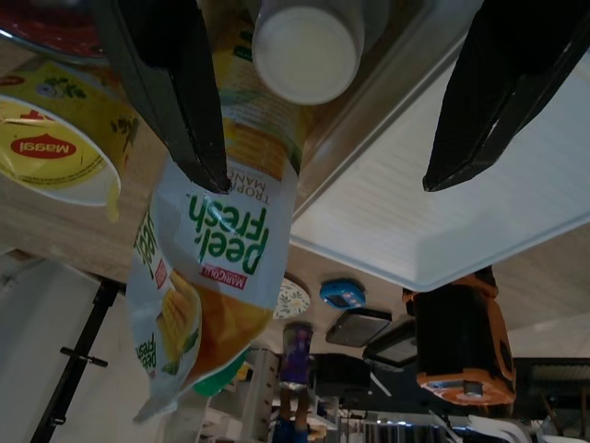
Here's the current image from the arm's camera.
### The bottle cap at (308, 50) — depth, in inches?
Looks like 5.0 in.

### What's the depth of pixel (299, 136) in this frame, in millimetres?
It's about 214 mm away.

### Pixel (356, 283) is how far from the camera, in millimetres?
510 mm, roughly.

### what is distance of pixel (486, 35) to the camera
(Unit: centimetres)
Roughly 7.3 cm.

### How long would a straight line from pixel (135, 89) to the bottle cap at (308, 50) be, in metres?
They're about 0.079 m apart.

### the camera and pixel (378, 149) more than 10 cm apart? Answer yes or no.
yes

